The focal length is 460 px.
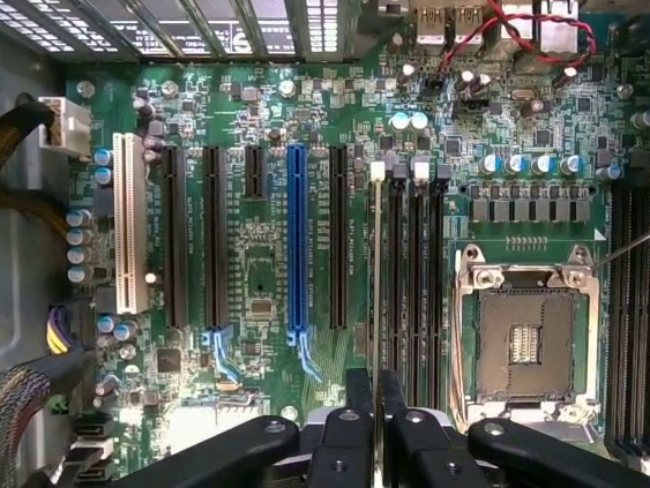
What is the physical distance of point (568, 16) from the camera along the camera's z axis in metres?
0.195

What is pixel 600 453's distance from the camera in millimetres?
224

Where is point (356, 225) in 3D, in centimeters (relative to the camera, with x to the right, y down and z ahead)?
(1.6, -0.9, 22.8)

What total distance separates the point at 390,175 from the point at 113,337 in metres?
0.157

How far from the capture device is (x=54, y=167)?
22.3 cm

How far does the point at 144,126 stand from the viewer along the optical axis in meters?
0.227

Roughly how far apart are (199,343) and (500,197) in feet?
0.555

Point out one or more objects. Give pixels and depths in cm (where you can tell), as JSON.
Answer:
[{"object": "thin green ram", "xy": [376, 283]}, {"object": "motherboard", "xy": [256, 271], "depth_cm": 23.0}]

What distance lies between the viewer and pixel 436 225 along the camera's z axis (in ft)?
0.738

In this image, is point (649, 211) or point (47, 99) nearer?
point (47, 99)

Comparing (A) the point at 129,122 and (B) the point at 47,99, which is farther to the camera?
(A) the point at 129,122

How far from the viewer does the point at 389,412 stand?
0.119 m

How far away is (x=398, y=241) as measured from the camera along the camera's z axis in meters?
0.226

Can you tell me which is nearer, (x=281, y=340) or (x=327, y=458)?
(x=327, y=458)

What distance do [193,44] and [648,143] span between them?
22.9 centimetres

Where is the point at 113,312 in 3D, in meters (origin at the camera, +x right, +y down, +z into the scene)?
(-0.104, 0.034, 0.225)

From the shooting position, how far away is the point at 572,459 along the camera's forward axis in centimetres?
8.7

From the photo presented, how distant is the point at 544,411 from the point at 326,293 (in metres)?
0.128
